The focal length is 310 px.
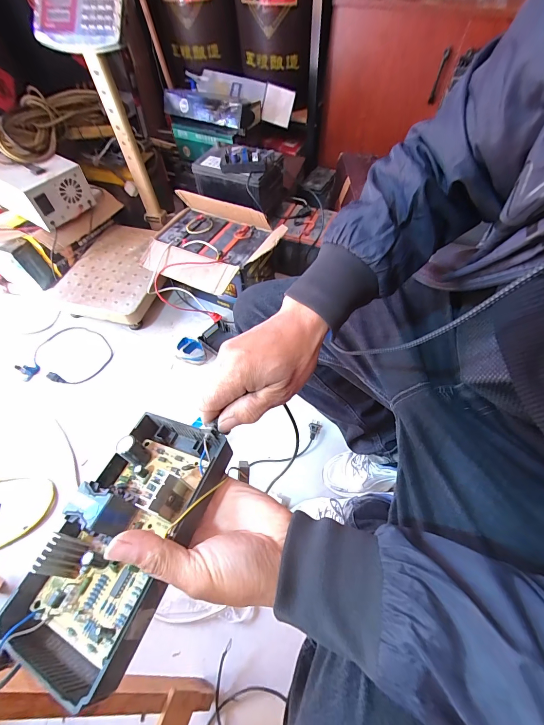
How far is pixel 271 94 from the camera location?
101.6cm

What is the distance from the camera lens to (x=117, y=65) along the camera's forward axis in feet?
3.34

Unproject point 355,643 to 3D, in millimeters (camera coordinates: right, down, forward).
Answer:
(56, 188, 204)

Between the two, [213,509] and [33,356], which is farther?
[33,356]

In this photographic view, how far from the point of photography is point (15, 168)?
88.4 cm

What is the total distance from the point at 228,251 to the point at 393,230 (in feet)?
2.26

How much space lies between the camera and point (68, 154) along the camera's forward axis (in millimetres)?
1006

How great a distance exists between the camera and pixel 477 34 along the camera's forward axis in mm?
848

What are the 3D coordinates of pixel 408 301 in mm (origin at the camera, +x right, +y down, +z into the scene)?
(197, -88, 442)

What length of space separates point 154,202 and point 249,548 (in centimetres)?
118.0

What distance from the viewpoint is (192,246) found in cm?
90.7

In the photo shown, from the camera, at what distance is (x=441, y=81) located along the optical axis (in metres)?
0.88

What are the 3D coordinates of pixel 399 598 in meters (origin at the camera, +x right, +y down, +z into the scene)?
(0.083, 0.154, 0.200)

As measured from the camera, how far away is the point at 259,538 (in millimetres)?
233

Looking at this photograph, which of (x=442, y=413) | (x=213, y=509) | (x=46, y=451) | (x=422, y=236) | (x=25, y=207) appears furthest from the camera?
(x=25, y=207)

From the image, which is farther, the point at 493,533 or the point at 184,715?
the point at 184,715

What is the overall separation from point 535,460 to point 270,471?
0.53m

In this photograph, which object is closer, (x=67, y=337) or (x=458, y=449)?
(x=458, y=449)

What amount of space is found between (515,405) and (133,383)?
2.919 ft

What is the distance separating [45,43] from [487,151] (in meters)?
1.04

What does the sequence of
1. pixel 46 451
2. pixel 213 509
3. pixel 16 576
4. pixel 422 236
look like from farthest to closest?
pixel 46 451 → pixel 16 576 → pixel 422 236 → pixel 213 509

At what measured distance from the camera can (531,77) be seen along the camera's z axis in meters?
0.19

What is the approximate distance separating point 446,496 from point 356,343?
8.52 inches
